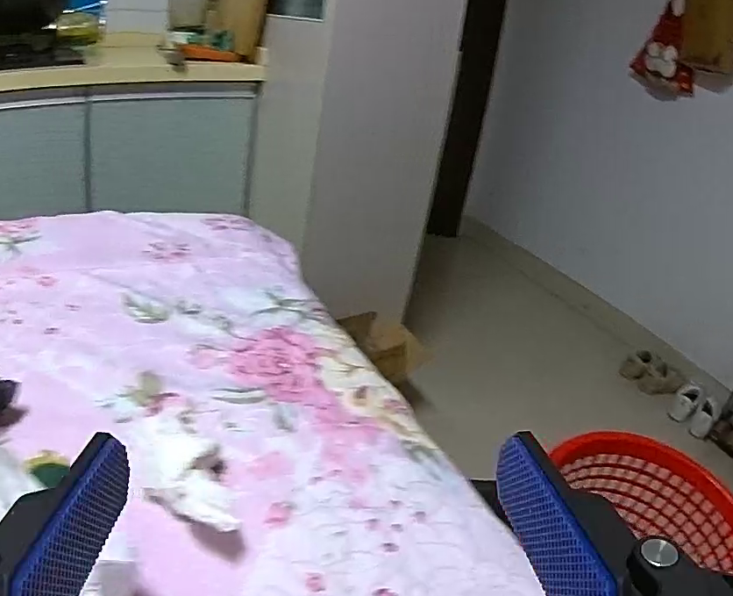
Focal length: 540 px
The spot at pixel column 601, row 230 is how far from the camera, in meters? 2.001
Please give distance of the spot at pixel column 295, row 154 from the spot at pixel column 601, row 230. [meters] 1.442
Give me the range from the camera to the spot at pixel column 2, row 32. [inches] 36.4
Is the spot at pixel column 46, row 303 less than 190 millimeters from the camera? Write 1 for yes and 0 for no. 0
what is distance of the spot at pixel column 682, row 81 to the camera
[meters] 1.534
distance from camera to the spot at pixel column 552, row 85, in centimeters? 203.0
